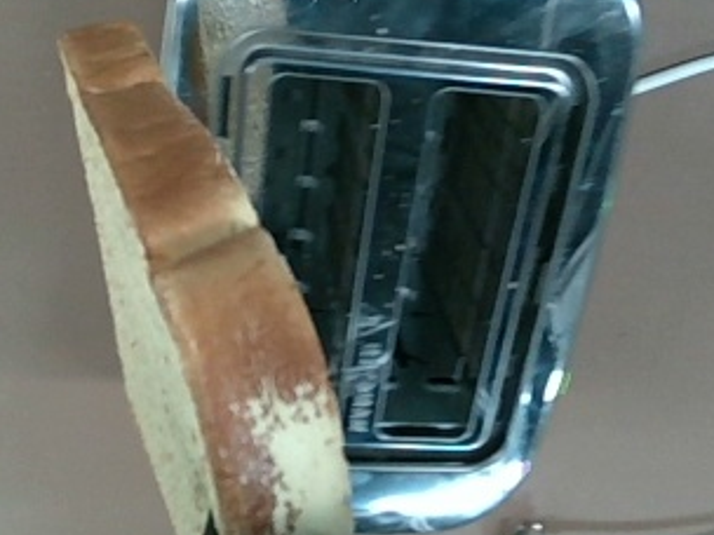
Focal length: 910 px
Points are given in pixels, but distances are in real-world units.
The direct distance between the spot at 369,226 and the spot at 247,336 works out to 194 millimeters.
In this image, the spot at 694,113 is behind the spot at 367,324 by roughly 166 millimeters.
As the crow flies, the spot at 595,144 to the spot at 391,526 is 173 millimeters.
